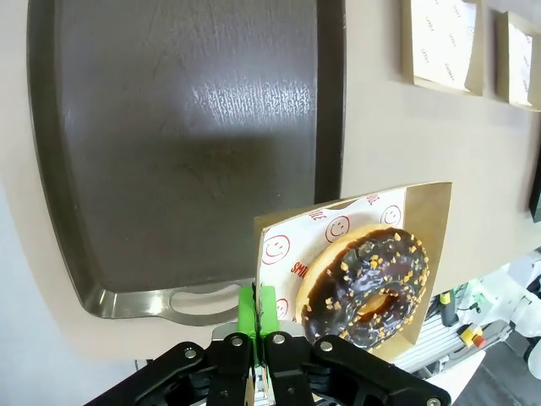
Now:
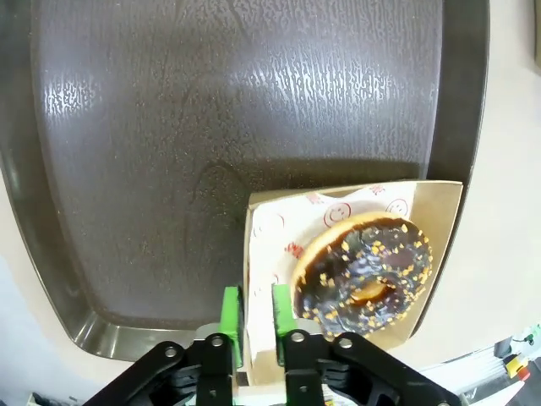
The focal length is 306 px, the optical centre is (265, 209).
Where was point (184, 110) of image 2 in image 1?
[160, 133]
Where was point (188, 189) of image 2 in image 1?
[164, 182]
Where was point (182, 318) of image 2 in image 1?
[163, 279]
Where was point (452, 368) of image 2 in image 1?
hidden
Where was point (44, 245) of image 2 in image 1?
[65, 230]
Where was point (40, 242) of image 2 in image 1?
[63, 227]
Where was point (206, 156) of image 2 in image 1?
[174, 161]
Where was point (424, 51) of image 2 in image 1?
[305, 81]
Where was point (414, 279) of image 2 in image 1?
moved
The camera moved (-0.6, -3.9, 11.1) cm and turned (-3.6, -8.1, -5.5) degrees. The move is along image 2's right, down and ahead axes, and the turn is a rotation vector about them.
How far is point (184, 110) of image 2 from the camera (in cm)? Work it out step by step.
Match in image 1: (160, 133)
Lens distortion: too large to triangulate
Depth ≈ 16.0 cm
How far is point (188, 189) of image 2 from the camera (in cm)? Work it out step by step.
Match in image 1: (164, 182)
Lens distortion: small
Without the rotation = (164, 182) rotated by (3.6, 8.1, 5.5) degrees = (213, 156)
Disparity in y = 156 - 189 = -33 px
Pixels from centre = 156 - 209 = -53 px
Depth = (focal length × move down - pixels from centre × move ahead) / disparity = (306 × (-3.9) - (-53) × 11.1) / (-33) = (-1193.4 - (-588.3)) / (-33) = -605.1 / (-33) = 18.3 cm
